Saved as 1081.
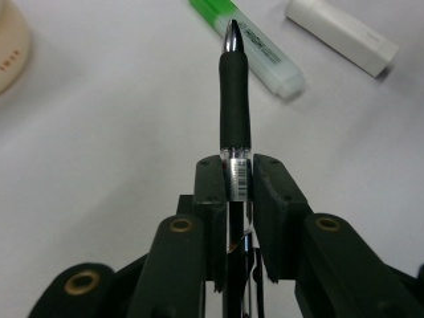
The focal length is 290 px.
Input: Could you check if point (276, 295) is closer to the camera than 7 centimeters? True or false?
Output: False
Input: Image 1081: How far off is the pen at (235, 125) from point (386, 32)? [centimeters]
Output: 23 centimeters or so.
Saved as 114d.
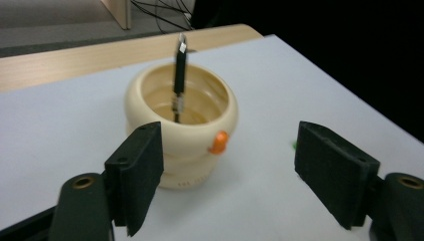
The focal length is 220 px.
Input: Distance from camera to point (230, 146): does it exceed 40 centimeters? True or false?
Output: False
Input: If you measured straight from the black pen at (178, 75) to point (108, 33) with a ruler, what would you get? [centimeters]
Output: About 165 centimeters apart.
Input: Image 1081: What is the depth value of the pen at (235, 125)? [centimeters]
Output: Approximately 9 centimeters.
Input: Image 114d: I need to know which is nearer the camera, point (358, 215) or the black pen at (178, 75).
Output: It looks like point (358, 215) is nearer.
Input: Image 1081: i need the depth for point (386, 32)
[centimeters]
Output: Somewhere near 24 centimeters.
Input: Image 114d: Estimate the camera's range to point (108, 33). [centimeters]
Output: I'd say 156 centimeters.
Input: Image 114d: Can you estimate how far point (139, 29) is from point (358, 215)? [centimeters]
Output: My estimate is 188 centimeters.
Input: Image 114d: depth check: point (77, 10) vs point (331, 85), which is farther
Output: Point (77, 10) is the farther one.
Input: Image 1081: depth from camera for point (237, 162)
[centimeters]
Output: About 9 centimeters from the camera.
